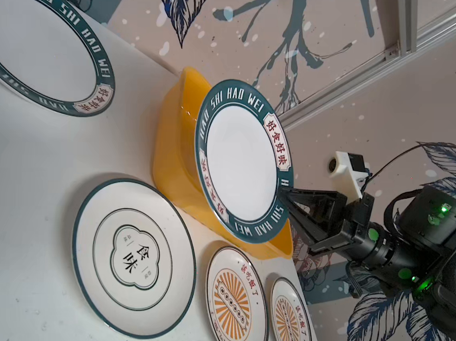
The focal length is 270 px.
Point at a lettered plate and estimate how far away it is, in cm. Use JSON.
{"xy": [133, 247], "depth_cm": 33.3}
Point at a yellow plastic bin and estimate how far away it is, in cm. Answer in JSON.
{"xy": [176, 176], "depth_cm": 37.0}
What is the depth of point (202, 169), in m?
0.264
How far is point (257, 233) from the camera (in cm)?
31.6
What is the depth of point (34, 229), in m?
0.253
